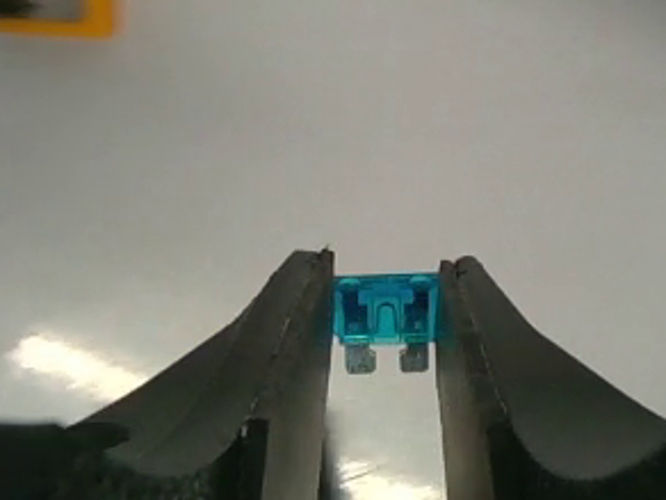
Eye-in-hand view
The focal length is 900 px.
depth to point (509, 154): 24.0 cm.
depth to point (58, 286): 27.6 cm.
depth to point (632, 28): 22.6 cm.
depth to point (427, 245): 25.1 cm.
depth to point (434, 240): 25.0 cm.
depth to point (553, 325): 24.9 cm.
